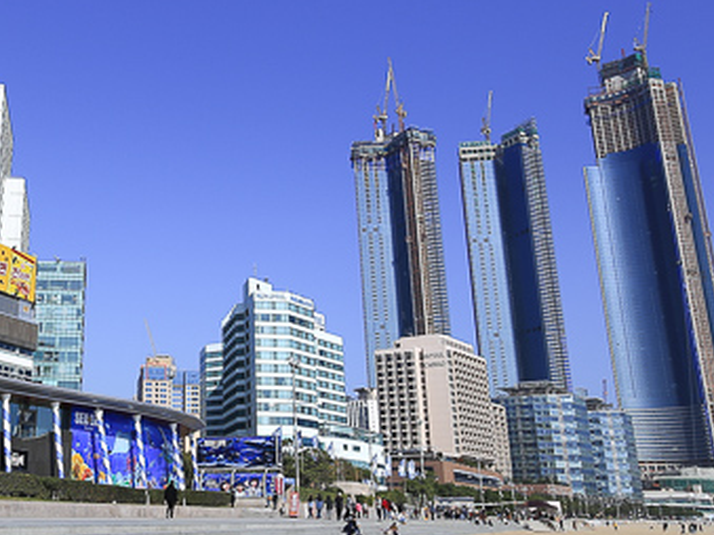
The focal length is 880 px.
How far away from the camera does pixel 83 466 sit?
5202cm

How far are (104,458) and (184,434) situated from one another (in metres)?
15.0

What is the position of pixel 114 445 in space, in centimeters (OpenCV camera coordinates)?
(-1533, 1126, 5457)

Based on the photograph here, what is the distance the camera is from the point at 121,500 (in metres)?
43.8

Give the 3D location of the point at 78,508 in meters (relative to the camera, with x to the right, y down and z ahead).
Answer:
(-11.38, 9.88, 35.28)

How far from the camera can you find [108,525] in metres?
28.0

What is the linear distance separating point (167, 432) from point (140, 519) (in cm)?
2485

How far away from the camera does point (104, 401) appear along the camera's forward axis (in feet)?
172

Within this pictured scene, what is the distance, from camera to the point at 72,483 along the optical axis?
40.9m

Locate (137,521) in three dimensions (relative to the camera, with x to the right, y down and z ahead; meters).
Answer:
(-8.22, 9.38, 32.56)

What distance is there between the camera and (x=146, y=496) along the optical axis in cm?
4490

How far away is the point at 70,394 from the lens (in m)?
50.1

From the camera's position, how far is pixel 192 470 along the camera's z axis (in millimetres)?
70663

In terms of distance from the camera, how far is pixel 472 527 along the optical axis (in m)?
84.7
